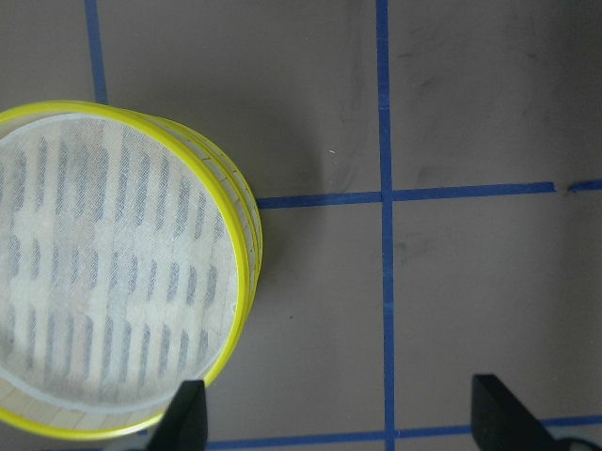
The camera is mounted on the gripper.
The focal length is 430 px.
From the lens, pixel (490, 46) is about 0.371m away.
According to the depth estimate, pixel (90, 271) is 0.309m from the camera.
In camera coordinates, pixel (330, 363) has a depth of 0.419m.
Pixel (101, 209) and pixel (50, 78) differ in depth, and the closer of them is pixel (101, 209).
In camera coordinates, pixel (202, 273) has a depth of 0.307m.
